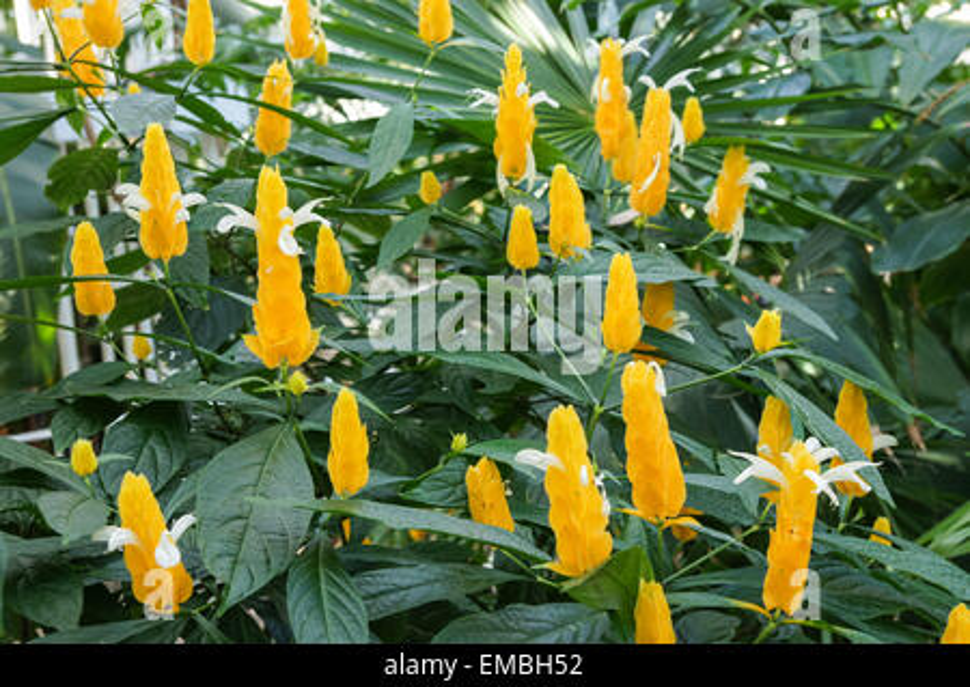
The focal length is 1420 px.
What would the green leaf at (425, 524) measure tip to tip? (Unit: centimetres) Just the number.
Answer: 13.7
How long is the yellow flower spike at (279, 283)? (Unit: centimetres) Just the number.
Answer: 11.3
